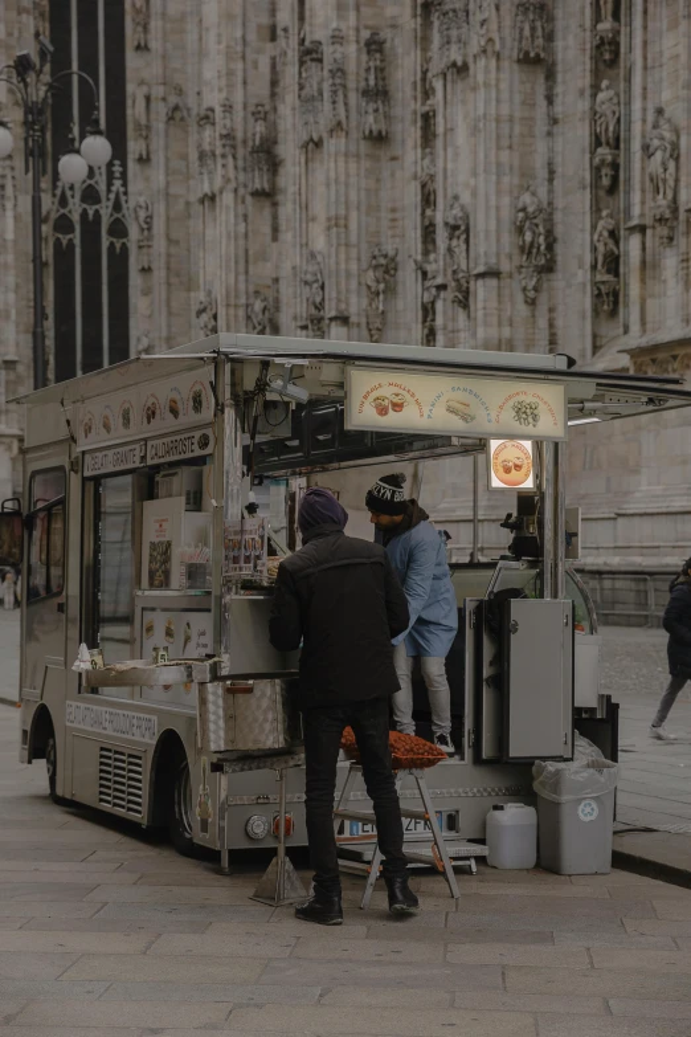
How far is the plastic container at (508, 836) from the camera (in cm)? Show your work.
Edge pixels: (511, 802), (511, 870)
True size ≈ 33.0 cm
Size in pixels = 870 - 802 = 68 px
Focal length ≈ 1800 px
Distance = focal length × true size / size in pixels = 1800 × 33.0 / 68 = 873.5 cm
